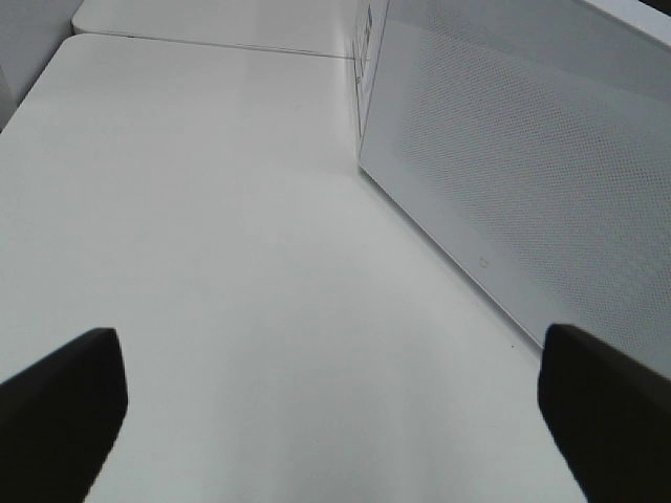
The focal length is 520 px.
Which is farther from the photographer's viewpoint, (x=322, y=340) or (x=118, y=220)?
(x=118, y=220)

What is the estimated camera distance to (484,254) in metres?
0.426

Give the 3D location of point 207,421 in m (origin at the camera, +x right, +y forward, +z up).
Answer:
(-0.086, 0.353, -0.131)

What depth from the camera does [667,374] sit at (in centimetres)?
31.9

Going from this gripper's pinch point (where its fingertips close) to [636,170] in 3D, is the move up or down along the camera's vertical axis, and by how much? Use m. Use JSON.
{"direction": "up", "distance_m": 0.064}

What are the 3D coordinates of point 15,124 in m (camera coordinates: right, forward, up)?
(-0.339, 0.557, 0.112)

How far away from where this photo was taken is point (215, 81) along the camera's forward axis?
64.8cm

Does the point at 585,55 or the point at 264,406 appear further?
the point at 264,406

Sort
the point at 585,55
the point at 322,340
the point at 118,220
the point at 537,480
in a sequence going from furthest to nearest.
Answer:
the point at 118,220, the point at 322,340, the point at 537,480, the point at 585,55

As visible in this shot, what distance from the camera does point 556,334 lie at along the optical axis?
0.115 metres

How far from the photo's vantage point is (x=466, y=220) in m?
0.429

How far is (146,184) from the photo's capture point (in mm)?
510

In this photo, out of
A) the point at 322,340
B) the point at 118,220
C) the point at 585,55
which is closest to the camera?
the point at 585,55

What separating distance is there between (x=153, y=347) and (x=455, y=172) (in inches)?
10.64

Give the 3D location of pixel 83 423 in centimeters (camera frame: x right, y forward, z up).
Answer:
(-4.9, 10.2, -3.8)

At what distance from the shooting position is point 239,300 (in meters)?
0.424

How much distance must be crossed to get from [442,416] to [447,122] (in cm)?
22.1

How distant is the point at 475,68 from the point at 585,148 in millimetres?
97

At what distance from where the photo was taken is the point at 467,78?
375 millimetres

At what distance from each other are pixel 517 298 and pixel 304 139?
0.953ft

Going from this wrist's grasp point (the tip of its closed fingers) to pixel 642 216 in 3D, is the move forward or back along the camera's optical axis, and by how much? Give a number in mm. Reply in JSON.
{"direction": "forward", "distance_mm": 175}

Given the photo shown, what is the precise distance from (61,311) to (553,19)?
0.397 meters

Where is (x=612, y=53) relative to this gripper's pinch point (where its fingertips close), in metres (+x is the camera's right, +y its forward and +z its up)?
(0.150, 0.159, 0.125)

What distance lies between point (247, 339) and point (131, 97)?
0.360 meters

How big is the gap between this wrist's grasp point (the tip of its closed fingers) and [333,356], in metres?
0.283

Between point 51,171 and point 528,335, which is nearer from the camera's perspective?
point 528,335

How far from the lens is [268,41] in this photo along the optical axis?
727 mm
